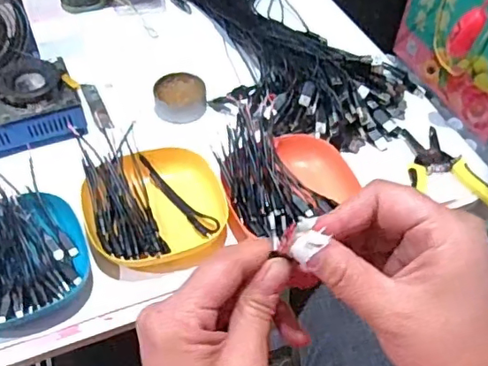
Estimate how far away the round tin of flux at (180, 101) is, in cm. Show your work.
Endpoints: (154, 98), (207, 99)
Real size ≈ 6.5 cm
Size in the image = √((207 − 154)² + (99 − 98)²) = 53 px
Focal length ≈ 530 px
Distance = focal length × real size / size in the image = 530 × 6.5 / 53 = 65.0 cm
